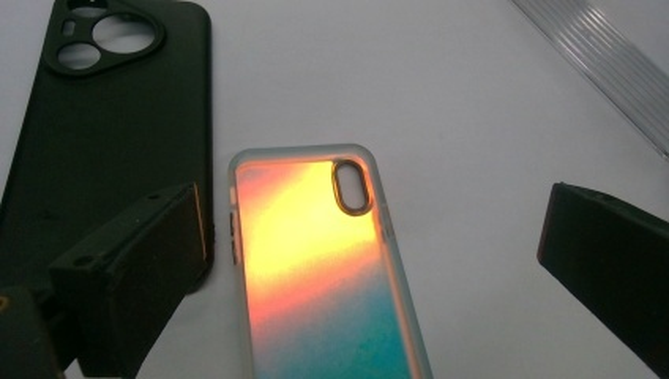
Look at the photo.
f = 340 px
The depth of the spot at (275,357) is 13.8 cm.
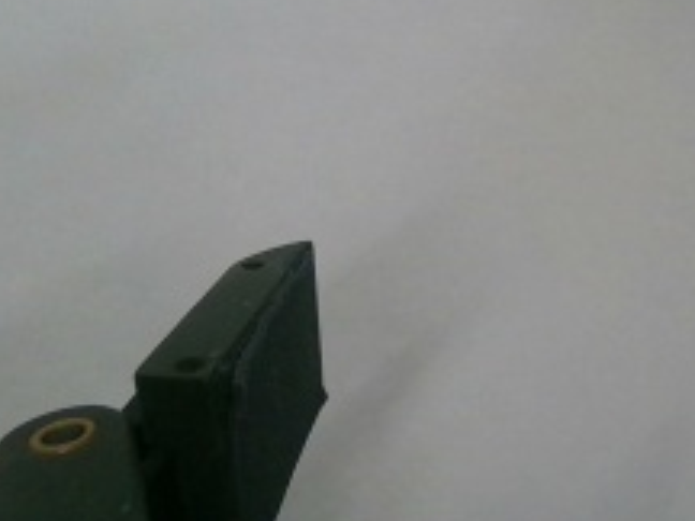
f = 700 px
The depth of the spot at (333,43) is 19.9 cm.
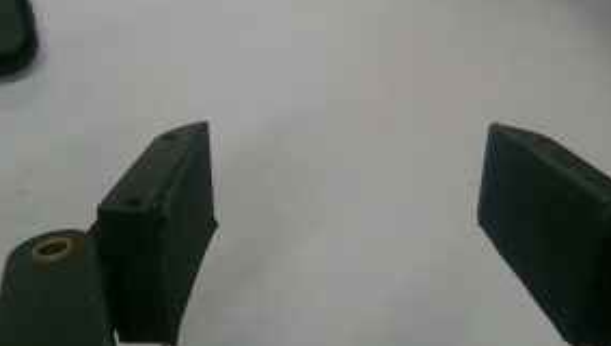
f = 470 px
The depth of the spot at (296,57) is 20.0 cm.
